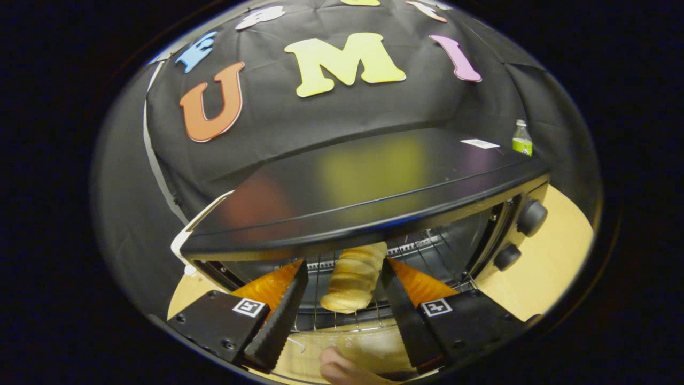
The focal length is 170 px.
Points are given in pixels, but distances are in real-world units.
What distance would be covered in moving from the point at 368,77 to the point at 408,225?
527 millimetres

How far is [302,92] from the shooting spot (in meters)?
0.397

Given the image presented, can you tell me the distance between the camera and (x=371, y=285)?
5.38 inches

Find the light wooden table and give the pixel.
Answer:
[550,267]

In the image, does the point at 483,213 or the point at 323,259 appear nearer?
the point at 483,213

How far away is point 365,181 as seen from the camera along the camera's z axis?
4.27 inches

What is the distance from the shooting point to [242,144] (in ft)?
1.407

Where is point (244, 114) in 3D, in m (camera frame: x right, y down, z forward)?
(-0.313, -0.284, 0.396)

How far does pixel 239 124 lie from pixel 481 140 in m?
0.577

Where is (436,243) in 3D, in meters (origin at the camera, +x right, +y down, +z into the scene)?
(0.122, 0.074, 0.202)

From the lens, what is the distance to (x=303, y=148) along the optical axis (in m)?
0.455

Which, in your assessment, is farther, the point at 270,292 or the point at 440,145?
the point at 440,145

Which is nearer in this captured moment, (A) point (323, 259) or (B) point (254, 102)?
(A) point (323, 259)

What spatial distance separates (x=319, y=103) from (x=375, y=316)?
0.544m

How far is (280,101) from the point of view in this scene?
39.9 cm

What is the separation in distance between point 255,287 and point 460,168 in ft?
0.549

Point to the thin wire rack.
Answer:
(427, 251)

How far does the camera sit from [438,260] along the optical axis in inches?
7.29

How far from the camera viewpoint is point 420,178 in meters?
0.093
